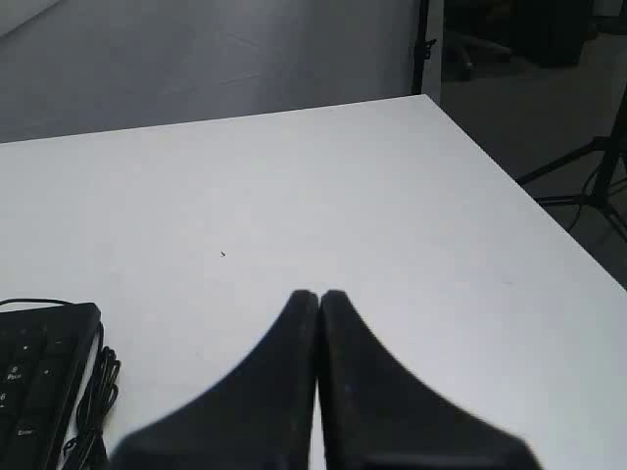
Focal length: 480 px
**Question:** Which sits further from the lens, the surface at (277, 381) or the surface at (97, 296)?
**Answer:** the surface at (97, 296)

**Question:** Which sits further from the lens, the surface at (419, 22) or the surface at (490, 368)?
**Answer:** the surface at (419, 22)

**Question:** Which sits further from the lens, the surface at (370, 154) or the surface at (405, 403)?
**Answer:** the surface at (370, 154)

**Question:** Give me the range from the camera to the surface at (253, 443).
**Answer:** 5.3 cm

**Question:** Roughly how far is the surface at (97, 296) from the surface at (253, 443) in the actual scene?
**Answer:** 35.9 cm

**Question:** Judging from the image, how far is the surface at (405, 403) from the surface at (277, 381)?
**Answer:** 1.9 cm

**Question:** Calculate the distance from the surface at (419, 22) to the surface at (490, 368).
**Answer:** 81.0 cm

